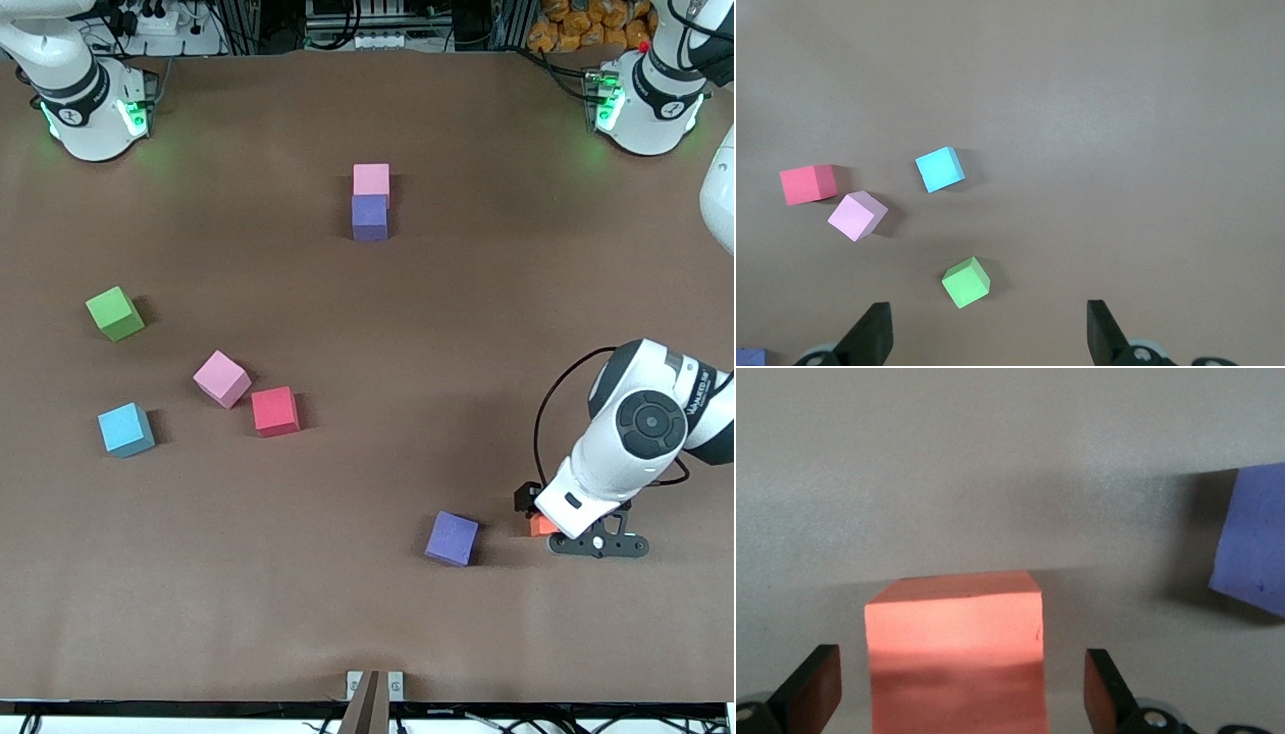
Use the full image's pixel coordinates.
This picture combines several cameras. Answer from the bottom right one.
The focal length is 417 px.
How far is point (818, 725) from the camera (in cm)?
13.6
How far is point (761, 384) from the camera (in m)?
0.201
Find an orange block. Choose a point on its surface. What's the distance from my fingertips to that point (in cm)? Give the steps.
Where the fingertips would meet: pixel (962, 669), depth ≈ 16.4 cm
Orange block: pixel (954, 625), depth ≈ 14.9 cm
Ahead = object depth - fingertip depth = 14.9 - 16.4 = -1.5 cm
Right of the fingertips ≈ -0.2 cm
Down from the fingertips ≈ -2.1 cm
Total distance = sqrt(ahead^2 + right^2 + down^2) = sqrt((-1.5)^2 + (-0.2)^2 + (-2.1)^2) = 2.6 cm
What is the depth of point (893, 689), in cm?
14.9
